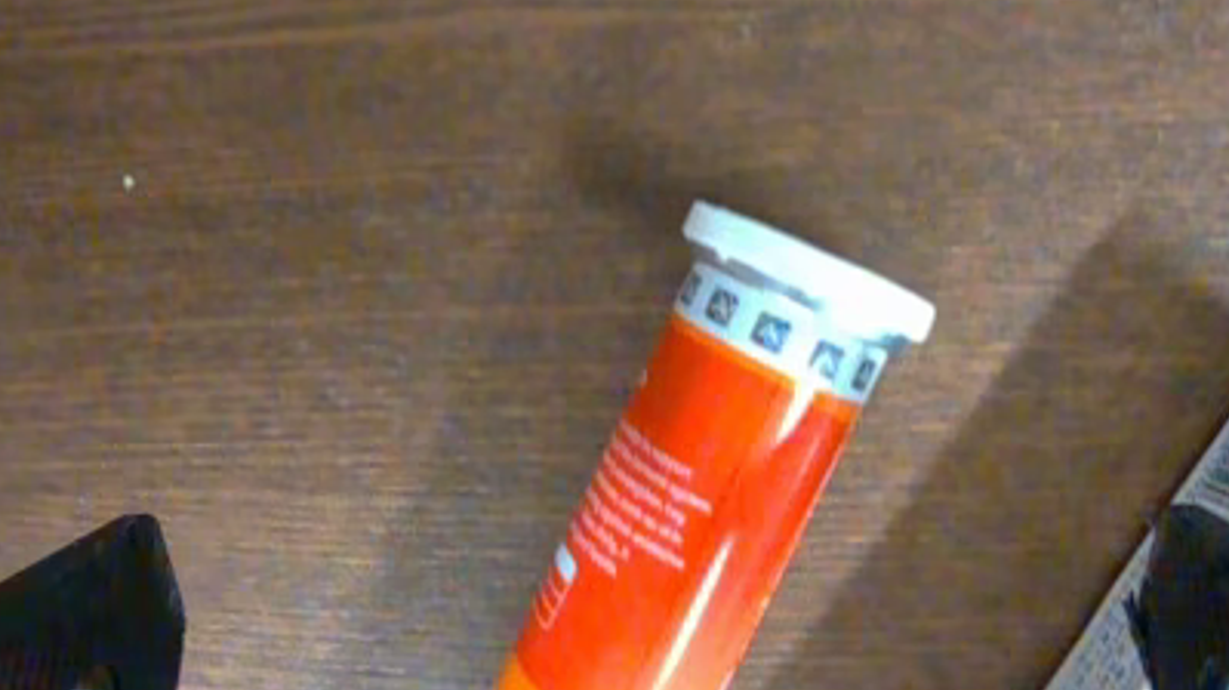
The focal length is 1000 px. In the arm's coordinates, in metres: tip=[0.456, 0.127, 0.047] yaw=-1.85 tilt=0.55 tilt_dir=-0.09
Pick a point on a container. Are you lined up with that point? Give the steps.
Container: at (793, 321)
Spot straight below the gripper: (685, 507)
Gap right in the image ≈ 0.013 m
Gap up in the image ≈ 0.023 m
Image right, in the arm's axes = (cos(yaw), sin(yaw)) = (cos(-1.85), sin(-1.85)) = (-0.276, -0.961)
Image up, in the arm's axes = (-sin(yaw), cos(yaw)) = (0.961, -0.276)
Move = gap right × image right + gap up × image up = 0.013 × (-0.276, -0.961) + 0.023 × (0.961, -0.276) = (0.019, -0.019) m
Target = tip + move = (0.456, 0.127) + (0.019, -0.019) = (0.475, 0.108) m
Distance to move = √(0.019² + (-0.019)²) = 0.027 m
Lined up (within 0.02 m)? 0.027 ≥ 0.02, so no
